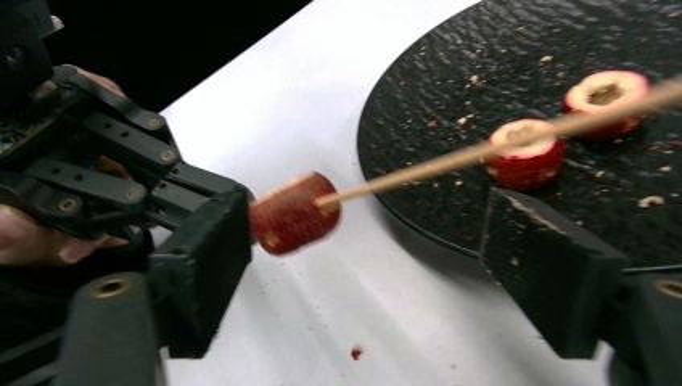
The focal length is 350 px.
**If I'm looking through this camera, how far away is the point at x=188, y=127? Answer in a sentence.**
The depth at the point at x=188, y=127 is 423 millimeters.

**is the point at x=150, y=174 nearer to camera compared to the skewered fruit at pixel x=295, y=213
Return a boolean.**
false

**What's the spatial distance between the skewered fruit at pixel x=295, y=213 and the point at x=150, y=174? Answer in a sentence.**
A straight line from the skewered fruit at pixel x=295, y=213 to the point at x=150, y=174 would be 82 millimeters long.

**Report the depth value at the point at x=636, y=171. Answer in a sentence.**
The distance from the camera to the point at x=636, y=171 is 132 millimeters.

